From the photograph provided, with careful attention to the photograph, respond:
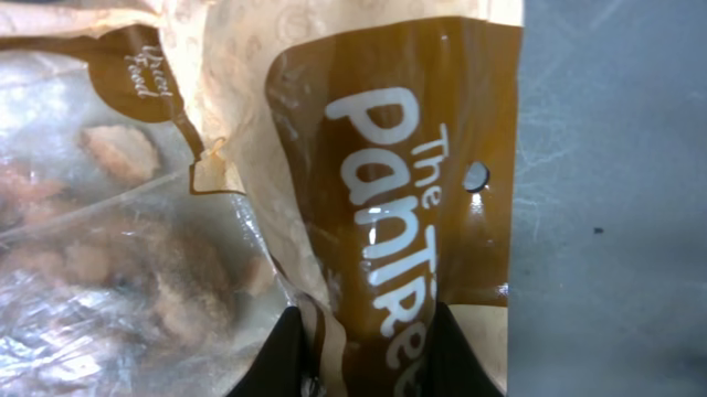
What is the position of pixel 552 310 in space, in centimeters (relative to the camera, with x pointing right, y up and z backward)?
(5.1, -2.9, -9.3)

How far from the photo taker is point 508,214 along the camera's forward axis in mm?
89

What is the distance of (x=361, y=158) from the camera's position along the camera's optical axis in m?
0.063

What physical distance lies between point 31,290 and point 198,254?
52 mm

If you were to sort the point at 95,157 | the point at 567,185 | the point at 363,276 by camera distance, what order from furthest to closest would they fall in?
1. the point at 95,157
2. the point at 567,185
3. the point at 363,276

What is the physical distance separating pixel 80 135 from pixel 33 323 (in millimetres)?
60

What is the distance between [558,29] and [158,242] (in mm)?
121

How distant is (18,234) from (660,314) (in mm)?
180

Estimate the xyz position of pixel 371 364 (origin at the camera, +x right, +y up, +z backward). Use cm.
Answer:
(0.3, -3.1, -6.7)

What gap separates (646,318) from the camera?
0.295 ft

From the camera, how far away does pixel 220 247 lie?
0.354 feet

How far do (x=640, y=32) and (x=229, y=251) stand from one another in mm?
117

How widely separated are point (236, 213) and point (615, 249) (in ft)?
0.331

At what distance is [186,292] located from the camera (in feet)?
0.360

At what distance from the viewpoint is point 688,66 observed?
0.078 meters

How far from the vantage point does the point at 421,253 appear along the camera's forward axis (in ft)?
0.222

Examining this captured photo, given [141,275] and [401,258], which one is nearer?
[401,258]

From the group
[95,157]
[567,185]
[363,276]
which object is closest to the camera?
[363,276]

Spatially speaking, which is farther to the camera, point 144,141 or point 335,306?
point 144,141

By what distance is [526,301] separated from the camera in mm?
93

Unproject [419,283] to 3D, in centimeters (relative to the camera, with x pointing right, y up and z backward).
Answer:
(1.2, -1.6, -6.8)

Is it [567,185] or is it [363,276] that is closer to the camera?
[363,276]

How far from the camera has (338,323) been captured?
68mm
